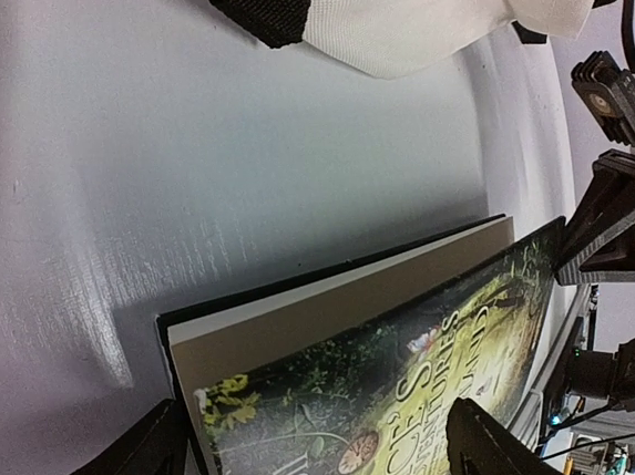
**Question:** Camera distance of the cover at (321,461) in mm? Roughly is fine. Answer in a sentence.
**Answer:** The photo places the cover at (321,461) at a depth of 84 mm.

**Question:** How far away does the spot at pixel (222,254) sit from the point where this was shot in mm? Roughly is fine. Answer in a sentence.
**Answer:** The spot at pixel (222,254) appears at a camera distance of 107 mm.

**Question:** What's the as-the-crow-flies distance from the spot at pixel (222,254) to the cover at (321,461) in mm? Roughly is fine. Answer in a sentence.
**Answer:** The straight-line distance between the spot at pixel (222,254) and the cover at (321,461) is 63 mm.

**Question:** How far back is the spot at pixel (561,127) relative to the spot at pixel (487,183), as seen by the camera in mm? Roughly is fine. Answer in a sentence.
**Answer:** Compared with the spot at pixel (487,183), the spot at pixel (561,127) is farther from the lens by 188 mm.

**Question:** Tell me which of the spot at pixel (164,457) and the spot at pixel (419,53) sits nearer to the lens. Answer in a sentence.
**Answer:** Of the spot at pixel (164,457) and the spot at pixel (419,53), the camera is closer to the spot at pixel (164,457).

